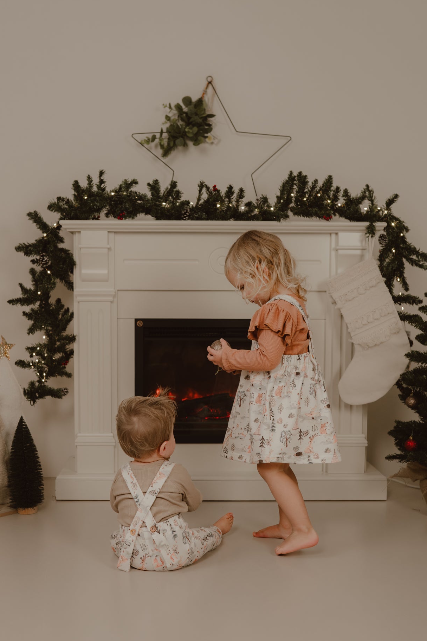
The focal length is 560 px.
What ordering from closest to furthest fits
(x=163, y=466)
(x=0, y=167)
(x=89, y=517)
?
(x=163, y=466) < (x=89, y=517) < (x=0, y=167)

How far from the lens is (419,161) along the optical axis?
306 cm

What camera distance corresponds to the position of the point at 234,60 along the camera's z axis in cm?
299

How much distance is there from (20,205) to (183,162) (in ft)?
3.01

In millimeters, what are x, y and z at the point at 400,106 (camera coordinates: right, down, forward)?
(1022, -1168, 3039)

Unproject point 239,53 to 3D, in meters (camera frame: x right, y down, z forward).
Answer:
(0.14, -1.44, 2.99)

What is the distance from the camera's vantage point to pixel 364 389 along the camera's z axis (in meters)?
2.61

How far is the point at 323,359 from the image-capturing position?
2745 millimetres

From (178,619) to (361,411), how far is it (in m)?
1.44

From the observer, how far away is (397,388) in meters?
3.02

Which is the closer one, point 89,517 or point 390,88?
point 89,517

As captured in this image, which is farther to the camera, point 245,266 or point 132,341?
point 132,341

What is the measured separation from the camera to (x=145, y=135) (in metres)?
3.01

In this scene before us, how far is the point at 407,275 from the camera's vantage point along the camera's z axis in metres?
3.11

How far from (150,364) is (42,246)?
777 mm

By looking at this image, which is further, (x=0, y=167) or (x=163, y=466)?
(x=0, y=167)

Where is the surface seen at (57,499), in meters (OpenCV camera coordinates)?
(-0.76, 0.87, 2.70)

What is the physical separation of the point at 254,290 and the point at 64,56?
182 centimetres

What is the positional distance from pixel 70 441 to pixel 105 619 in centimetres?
154

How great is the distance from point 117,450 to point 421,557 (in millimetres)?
1417

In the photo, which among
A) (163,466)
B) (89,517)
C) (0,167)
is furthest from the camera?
(0,167)

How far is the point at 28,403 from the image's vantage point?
308 centimetres

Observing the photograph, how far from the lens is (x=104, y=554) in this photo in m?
2.13
